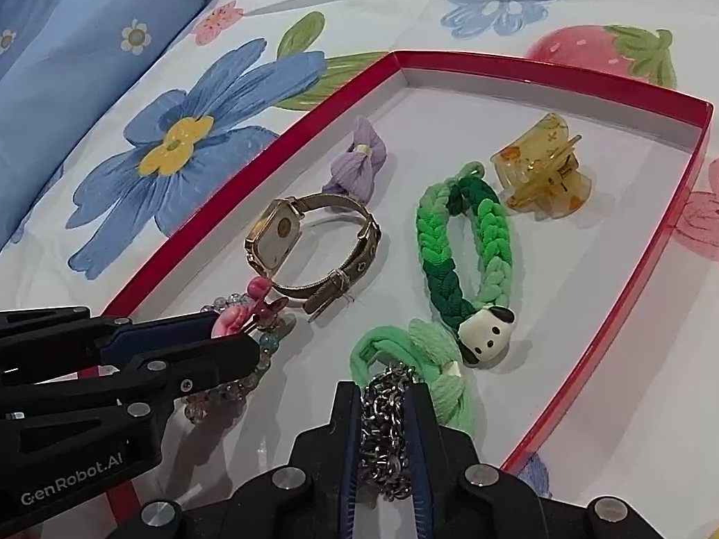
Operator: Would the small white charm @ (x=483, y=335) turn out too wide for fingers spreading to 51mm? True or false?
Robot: false
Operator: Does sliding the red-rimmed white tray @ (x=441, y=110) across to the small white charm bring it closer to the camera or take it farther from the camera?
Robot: closer
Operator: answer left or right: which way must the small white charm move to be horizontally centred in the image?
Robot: left
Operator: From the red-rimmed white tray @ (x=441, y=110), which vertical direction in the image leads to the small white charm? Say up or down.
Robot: down
